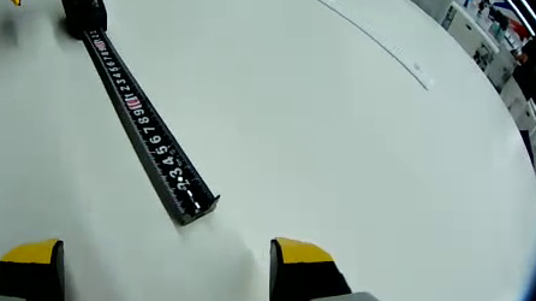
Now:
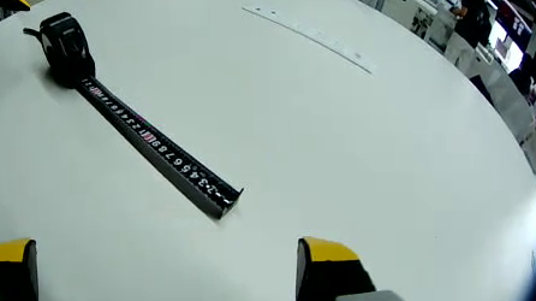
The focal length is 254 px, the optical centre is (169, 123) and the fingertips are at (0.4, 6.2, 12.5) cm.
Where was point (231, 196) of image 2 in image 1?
[204, 200]
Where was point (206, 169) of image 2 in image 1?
[184, 156]
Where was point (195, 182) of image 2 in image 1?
[165, 170]
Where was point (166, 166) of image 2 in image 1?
[139, 142]
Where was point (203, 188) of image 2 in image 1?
[173, 180]
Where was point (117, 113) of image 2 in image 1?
[110, 71]
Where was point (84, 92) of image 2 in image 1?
[88, 43]
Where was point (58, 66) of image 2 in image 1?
[70, 14]
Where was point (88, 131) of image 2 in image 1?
[77, 86]
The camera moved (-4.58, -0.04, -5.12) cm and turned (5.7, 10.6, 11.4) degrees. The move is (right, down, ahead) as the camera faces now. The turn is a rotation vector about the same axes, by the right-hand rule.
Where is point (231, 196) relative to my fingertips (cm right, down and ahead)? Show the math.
Match in image 1: (204, 200)
Lens distortion: small
With the camera's turn undone = (204, 200) rotated by (-5.7, -10.6, -11.4) degrees = (175, 223)
Shift in x = 175 − 231 = -56 px
Pixels from centre = 175 − 169 = 6 px
Depth = (focal length × move right − pixels from centre × move ahead) / shift = (254 × (-4.58) − 6 × (-5.12)) / (-56) = (-1163.32 − (-30.72)) / (-56) = -1132.6 / (-56) = 20.2 cm
Right of the camera ≈ 5.2 cm
Down from the camera ≈ 6.1 cm
From the fingertips = (right, down, depth) − fingertips = (5.2, 6.1, 20.2) − (0.4, 6.2, 12.5) = (4.8, -0.1, 7.7) cm
Between the fingers? no
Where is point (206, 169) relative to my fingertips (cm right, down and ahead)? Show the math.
Match in image 1: (184, 156)
Lens distortion: small
With the camera's turn undone = (184, 156) rotated by (-5.7, -10.6, -11.4) degrees = (146, 183)
Shift in x = 146 − 206 = -60 px
Pixels from centre = 146 − 169 = -23 px
Depth = (focal length × move right − pixels from centre × move ahead) / shift = (254 × (-4.58) − (-23) × (-5.12)) / (-60) = (-1163.32 − 117.76) / (-60) = -1281.08 / (-60) = 21.4 cm
Right of the camera = (x − centre x) × depth / focal length = (206 − 169) × 21.4 / 254 = 3.1 cm
Down from the camera = (y − centre y) × depth / focal length = (169 − 123) × 21.4 / 254 = 3.9 cm
From the fingertips = (right, down, depth) − fingertips = (3.1, 3.9, 21.4) − (0.4, 6.2, 12.5) = (2.7, -2.3, 8.9) cm
Between the fingers? no
